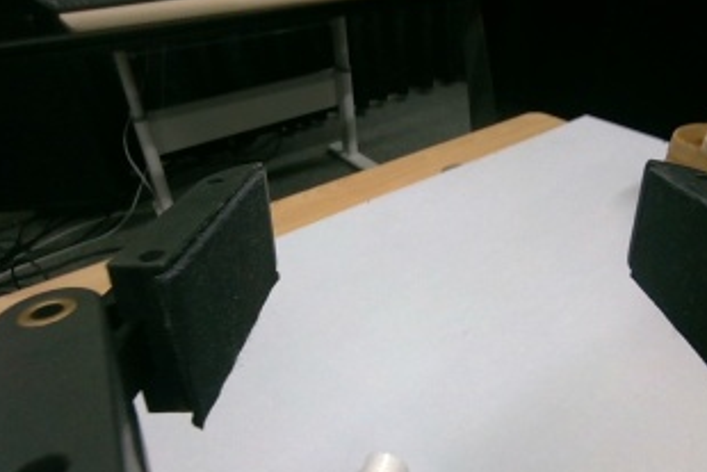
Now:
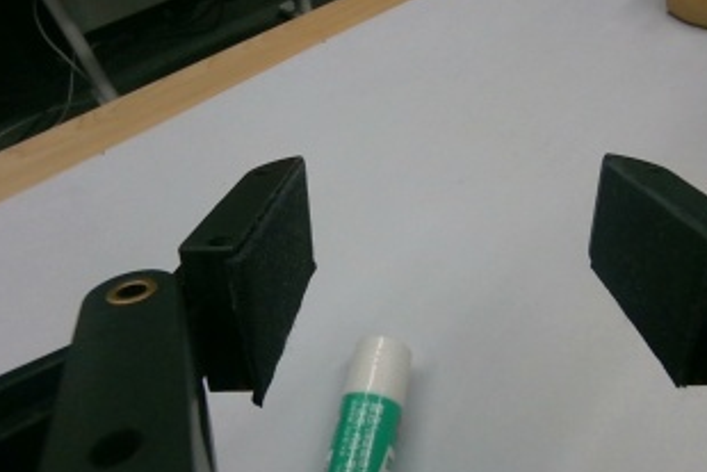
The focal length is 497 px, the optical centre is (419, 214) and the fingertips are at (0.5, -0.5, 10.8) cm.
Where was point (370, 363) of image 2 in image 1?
out of view
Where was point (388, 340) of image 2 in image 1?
[392, 458]
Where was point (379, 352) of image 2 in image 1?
[383, 469]
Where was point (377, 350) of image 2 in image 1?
[382, 466]
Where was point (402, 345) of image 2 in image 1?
[403, 464]
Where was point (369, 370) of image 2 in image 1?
out of view
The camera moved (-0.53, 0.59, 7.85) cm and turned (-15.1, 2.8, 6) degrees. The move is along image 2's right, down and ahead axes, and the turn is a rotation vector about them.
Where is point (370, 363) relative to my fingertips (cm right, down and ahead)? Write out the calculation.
Match in image 1: out of view, so can't triangulate
Depth ≈ 20.4 cm
Right of the camera = (x − centre x) × depth / focal length = (370 − 419) × 20.4 / 497 = -2.0 cm
Down from the camera = (y − centre y) × depth / focal length = (363 − 214) × 20.4 / 497 = 6.1 cm
Offset = (right, down, depth) − fingertips = (-2.0, 6.1, 20.4) − (0.5, -0.5, 10.8) = (-2.5, 6.6, 9.6) cm
Between the fingers? no
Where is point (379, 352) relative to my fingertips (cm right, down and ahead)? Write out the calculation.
Match in image 1: (383, 469)
Lens distortion: small
Without the rotation = (383, 469) rotated by (15.1, -2.8, -6) degrees = (381, 324)
Shift in y = 324 − 352 = -28 px
Pixels from centre = 324 − 214 = 110 px
Depth = (focal length × move down − pixels from centre × move ahead) / shift = (497 × 0.59 − 110 × 7.85) / (-28) = (293.23 − 863.5) / (-28) = -570.27 / (-28) = 20.4 cm
Right of the camera = (x − centre x) × depth / focal length = (379 − 419) × 20.4 / 497 = -1.6 cm
Down from the camera = (y − centre y) × depth / focal length = (352 − 214) × 20.4 / 497 = 5.7 cm
Offset = (right, down, depth) − fingertips = (-1.6, 5.7, 20.4) − (0.5, -0.5, 10.8) = (-2.1, 6.2, 9.6) cm
Between the fingers? no
